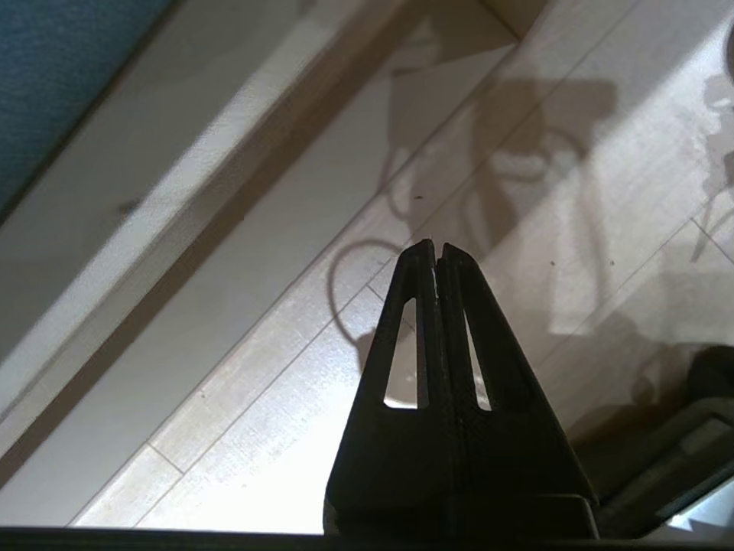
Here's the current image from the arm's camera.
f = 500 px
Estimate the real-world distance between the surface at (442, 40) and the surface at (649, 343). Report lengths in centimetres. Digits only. 38.1
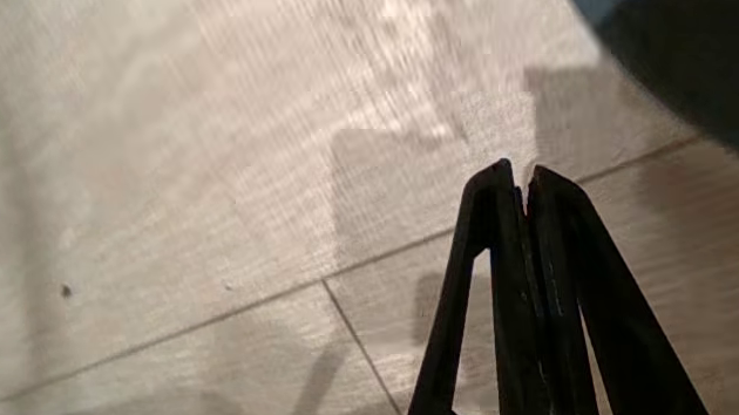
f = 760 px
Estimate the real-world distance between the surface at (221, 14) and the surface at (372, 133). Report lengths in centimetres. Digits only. 4.4
